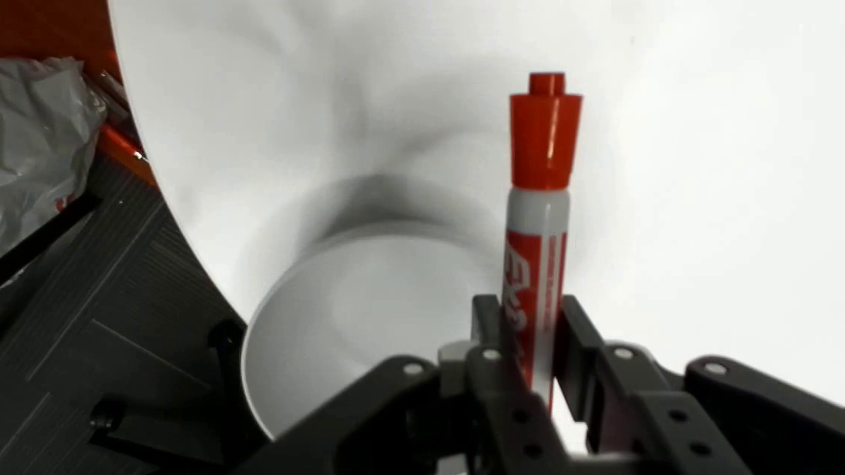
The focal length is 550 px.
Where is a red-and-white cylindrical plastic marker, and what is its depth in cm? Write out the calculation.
Location: (537, 232)
Edges: (505, 238), (566, 244)
Span in pixels = sqrt((566 - 505)**2 + (244 - 238)**2) = 61 px
True span ~ 1.6 cm
Depth = focal length * true span / span in pixels = 550 * 1.6 / 61 = 14.4 cm
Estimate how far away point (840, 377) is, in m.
0.43
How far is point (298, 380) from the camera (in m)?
0.32
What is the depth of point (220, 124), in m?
0.30
